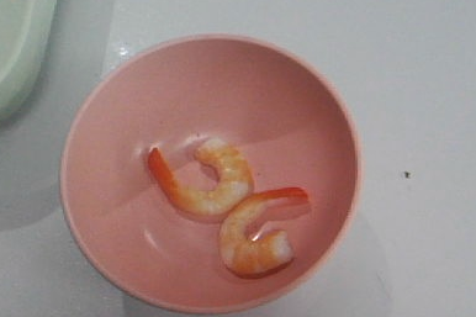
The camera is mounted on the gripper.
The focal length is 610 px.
the pink bowl at <241, 90> how wide
Roughly is fine. It measures about 5 in.
